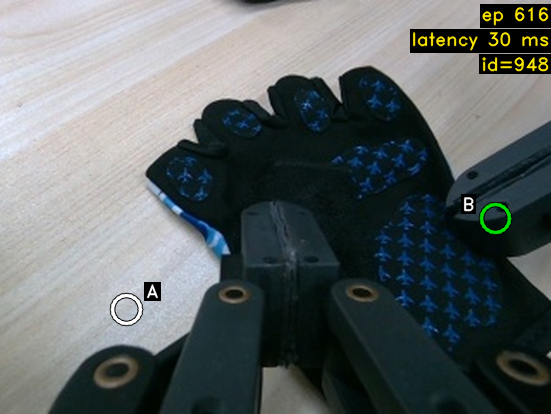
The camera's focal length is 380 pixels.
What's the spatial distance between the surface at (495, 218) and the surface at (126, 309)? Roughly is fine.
11 cm

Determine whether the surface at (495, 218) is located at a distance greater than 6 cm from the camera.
yes

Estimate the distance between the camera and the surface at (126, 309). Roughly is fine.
10 cm

